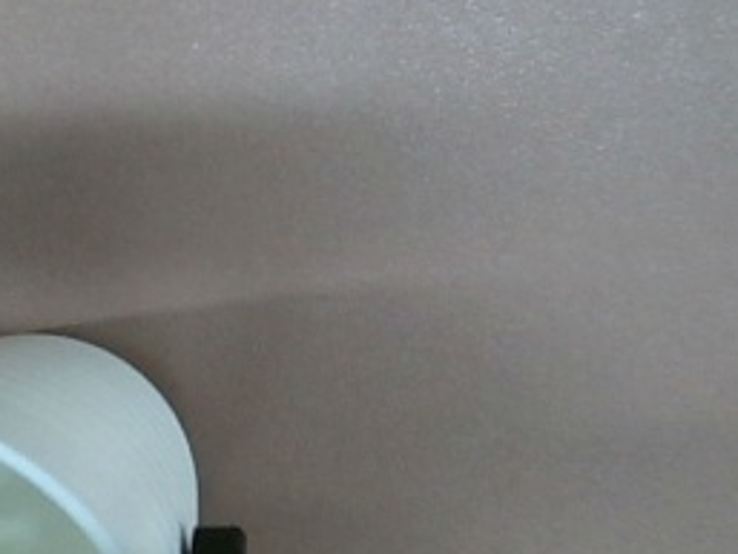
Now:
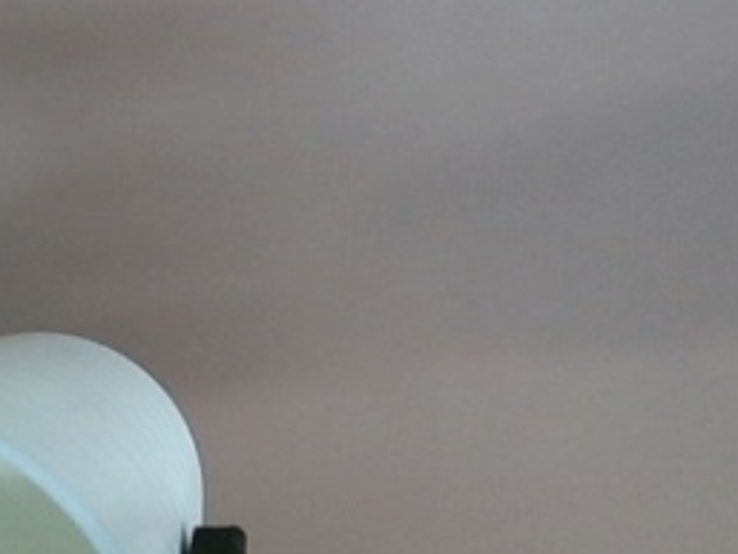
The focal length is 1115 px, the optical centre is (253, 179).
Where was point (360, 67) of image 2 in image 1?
[187, 365]
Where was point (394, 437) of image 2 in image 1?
out of view
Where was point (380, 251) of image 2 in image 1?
out of view
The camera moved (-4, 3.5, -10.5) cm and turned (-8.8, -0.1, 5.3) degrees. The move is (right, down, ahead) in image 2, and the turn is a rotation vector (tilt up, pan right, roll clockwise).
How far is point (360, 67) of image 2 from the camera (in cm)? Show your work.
Same point in image 1: (187, 365)
Lens distortion: small
Without the rotation = (187, 365) rotated by (8.8, 0.1, -5.3) degrees = (199, 197)
Parallax in x = 199 - 360 = -161 px
Pixels from centre = 199 - 253 = -54 px
Depth = (focal length * move right - pixels from centre * move ahead) / parallax = (1115 * (-4) - (-54) * (-10.5)) / (-161) = (-4460 - 567) / (-161) = -5027 / (-161) = 31.2 cm
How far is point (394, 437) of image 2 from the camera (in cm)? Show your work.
Same point in image 1: out of view, so can't triangulate
Depth by eye ≈ 33.4 cm
